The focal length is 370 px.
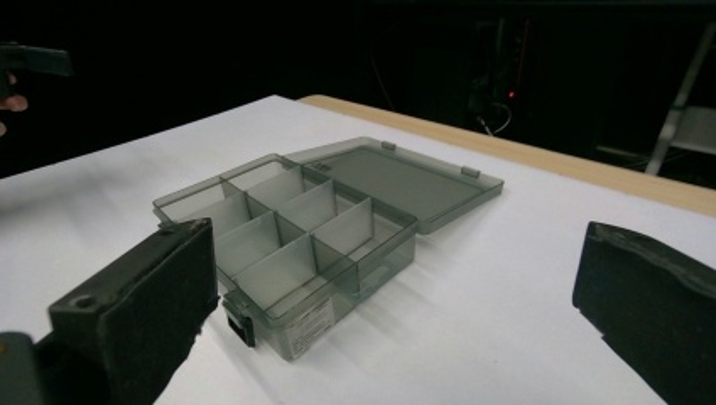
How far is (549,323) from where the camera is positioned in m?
0.23

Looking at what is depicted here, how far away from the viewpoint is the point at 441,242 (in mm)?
310

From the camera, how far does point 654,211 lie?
313 mm

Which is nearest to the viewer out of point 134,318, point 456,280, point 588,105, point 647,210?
point 134,318

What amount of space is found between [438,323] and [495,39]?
4.436 feet

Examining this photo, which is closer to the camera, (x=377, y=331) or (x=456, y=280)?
(x=377, y=331)

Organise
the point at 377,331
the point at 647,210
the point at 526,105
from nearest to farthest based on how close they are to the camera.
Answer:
the point at 377,331 → the point at 647,210 → the point at 526,105

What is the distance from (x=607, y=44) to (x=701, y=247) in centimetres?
105.4

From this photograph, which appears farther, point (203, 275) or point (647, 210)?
point (647, 210)

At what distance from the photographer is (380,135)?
0.51 metres

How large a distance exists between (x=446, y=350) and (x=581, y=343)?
0.08 m

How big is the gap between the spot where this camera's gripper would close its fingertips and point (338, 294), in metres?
0.12

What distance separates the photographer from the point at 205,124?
2.065ft

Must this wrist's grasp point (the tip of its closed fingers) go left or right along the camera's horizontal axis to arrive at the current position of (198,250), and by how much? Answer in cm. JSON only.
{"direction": "left", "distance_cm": 4.4}

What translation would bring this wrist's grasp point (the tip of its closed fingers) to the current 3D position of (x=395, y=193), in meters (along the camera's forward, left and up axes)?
(0.265, -0.031, 0.016)

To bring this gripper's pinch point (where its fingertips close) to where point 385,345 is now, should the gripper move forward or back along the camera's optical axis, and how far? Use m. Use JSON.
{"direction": "forward", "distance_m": 0.119}

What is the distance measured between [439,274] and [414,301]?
0.03 meters

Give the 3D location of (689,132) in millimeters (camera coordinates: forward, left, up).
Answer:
(1280, -1167, 246)

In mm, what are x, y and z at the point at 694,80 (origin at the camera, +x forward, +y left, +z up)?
(1183, -1093, 396)

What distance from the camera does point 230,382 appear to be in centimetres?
21.9

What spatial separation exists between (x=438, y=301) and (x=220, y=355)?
0.490 ft

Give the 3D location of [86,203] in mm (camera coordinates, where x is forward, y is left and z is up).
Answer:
(425, 315, -1)

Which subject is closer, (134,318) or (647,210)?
(134,318)

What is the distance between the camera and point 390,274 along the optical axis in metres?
0.24

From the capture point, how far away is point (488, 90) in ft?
4.71

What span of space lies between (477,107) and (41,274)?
146.9 centimetres

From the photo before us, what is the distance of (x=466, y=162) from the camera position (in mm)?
428
